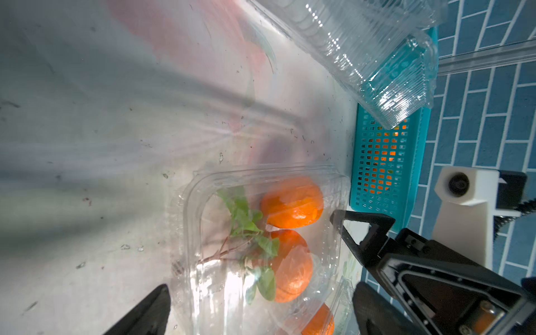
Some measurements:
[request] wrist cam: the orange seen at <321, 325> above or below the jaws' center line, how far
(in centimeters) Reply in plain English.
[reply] Looks like 21.5 cm down.
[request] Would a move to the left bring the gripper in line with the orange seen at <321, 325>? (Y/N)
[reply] N
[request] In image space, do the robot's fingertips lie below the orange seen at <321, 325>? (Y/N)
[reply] N.
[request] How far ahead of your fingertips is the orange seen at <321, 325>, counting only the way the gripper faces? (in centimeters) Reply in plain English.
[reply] 9.1 cm more.
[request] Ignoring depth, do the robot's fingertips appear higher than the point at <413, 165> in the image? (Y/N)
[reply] N.
